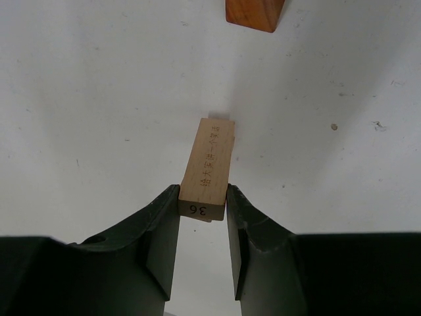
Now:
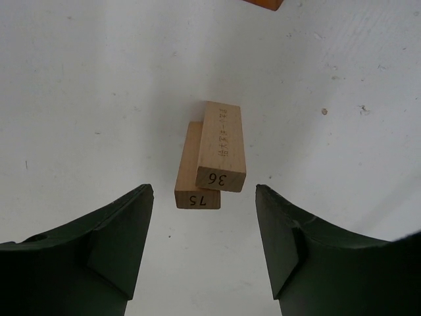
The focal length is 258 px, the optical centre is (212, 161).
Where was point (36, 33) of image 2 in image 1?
[74, 62]
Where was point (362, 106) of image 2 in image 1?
[376, 123]
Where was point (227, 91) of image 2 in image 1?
[233, 107]
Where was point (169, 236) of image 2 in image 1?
[194, 230]
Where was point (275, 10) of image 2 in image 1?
[272, 32]
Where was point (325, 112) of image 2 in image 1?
[335, 128]
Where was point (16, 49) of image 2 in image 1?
[62, 74]
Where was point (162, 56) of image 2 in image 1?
[172, 77]
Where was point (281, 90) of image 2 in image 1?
[286, 106]
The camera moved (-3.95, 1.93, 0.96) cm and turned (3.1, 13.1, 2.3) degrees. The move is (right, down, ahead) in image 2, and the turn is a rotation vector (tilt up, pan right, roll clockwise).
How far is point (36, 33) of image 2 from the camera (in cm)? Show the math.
Same point in image 1: (74, 62)
Lens distortion: small
With the camera's turn undone = (74, 62) rotated by (-3.1, -13.1, -2.3) degrees = (-15, 70)
Shift in x = -15 - 36 = -51 px
Pixels from centre = -15 - 212 = -227 px
Depth = (focal length · move right - pixels from centre · move ahead) / shift = (258 · (-3.95) - (-227) · 0.96) / (-51) = (-1019.1 - (-217.92)) / (-51) = -801.18 / (-51) = 15.7 cm
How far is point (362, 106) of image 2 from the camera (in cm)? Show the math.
Same point in image 1: (376, 123)
Lens distortion: small
With the camera's turn undone = (376, 123) rotated by (-3.1, -13.1, -2.3) degrees = (301, 136)
Shift in x = 301 - 362 = -61 px
Pixels from centre = 301 - 212 = 89 px
Depth = (focal length · move right - pixels from centre · move ahead) / shift = (258 · (-3.95) - 89 · 0.96) / (-61) = (-1019.1 - 85.44) / (-61) = -1104.54 / (-61) = 18.1 cm
